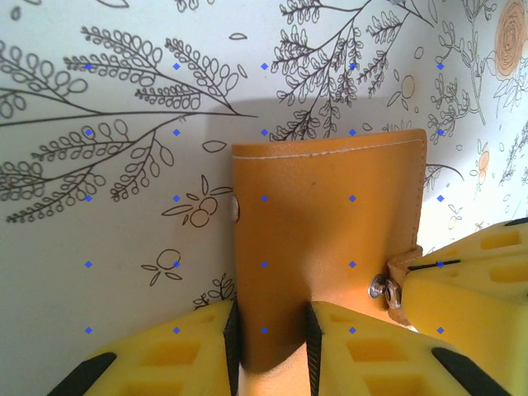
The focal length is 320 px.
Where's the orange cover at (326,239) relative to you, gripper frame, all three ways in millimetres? 15 millimeters to the right, 23 millimeters up and 6 millimeters forward.
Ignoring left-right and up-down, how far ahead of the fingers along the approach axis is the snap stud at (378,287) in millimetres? Roughly 15 millimeters.
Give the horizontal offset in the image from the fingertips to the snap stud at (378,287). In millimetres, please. 36 millimeters to the right.
